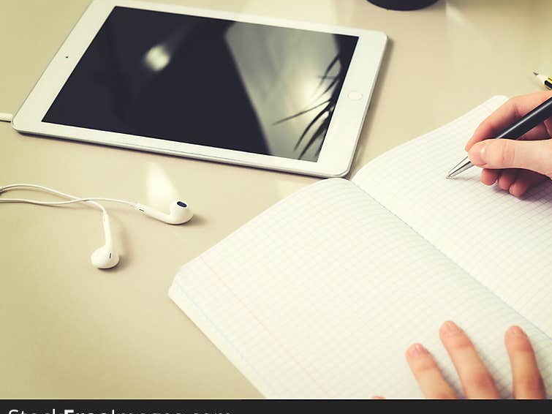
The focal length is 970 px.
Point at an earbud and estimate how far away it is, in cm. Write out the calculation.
Pixel: (171, 217)
Opposite edges: (135, 206), (192, 214)
Span in the image = sqrt((192 - 135)^2 + (214 - 206)^2) = 58 px
Actual span ≈ 3.1 cm
Depth = focal length * actual span / span in the image = 970 * 3.1 / 58 = 51.8 cm
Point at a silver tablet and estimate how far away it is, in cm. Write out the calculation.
Pixel: (208, 85)
Opposite edges: (42, 77), (369, 94)
Span in the image = sqrt((369 - 42)^2 + (94 - 77)^2) = 327 px
Actual span ≈ 19.6 cm
Depth = focal length * actual span / span in the image = 970 * 19.6 / 327 = 58.1 cm
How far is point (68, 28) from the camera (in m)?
0.641
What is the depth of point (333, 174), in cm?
53.9
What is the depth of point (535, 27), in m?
0.639
